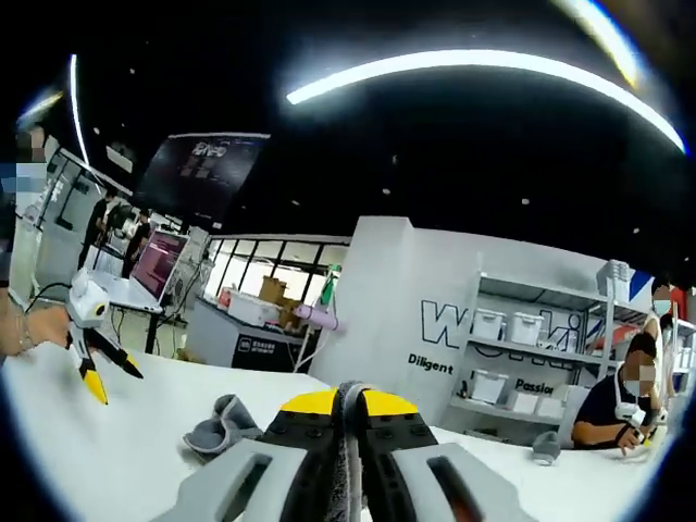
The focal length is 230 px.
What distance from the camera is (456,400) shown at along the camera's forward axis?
164.3 centimetres

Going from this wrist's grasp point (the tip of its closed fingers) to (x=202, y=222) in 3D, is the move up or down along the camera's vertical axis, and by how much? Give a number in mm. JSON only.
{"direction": "up", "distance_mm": 224}

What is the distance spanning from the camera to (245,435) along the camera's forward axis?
28.7 centimetres

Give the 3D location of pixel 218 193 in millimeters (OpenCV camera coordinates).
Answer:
(-399, -263, 581)

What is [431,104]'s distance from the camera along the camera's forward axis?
163.6cm

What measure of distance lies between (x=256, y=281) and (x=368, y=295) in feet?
10.234

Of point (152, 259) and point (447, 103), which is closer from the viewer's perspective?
point (152, 259)

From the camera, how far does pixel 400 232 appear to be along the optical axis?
10.214 feet

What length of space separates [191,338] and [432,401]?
2999 mm

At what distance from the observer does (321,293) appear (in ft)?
8.934

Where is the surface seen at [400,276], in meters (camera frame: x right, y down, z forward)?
(0.676, -0.029, 2.929)

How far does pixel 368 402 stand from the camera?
9.0cm

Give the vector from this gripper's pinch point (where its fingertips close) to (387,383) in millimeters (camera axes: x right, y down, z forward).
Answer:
(462, 1217, 2429)

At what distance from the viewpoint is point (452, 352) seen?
96.07 inches

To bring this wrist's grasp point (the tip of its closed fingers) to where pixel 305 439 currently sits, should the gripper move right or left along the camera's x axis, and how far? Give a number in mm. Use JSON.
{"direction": "left", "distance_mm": 26}

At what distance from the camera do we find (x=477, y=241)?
2.710 meters

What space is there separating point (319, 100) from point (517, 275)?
3155 mm

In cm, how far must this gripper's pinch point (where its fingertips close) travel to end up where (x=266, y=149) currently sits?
75.1

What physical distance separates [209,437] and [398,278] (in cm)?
283.3

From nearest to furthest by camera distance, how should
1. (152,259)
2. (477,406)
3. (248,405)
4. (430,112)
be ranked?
1. (248,405)
2. (152,259)
3. (477,406)
4. (430,112)

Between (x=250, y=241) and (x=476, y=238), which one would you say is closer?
(x=476, y=238)

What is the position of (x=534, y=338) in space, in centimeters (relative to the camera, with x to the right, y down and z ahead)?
(165.1, 53.1, 148.5)

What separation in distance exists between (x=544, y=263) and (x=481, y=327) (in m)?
1.545

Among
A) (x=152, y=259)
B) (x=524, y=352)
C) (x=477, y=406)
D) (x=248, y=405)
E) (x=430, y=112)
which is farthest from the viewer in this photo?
(x=524, y=352)

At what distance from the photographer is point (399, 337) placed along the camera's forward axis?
2.737 m

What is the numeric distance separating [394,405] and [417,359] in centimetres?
277.6

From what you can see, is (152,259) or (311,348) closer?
(152,259)
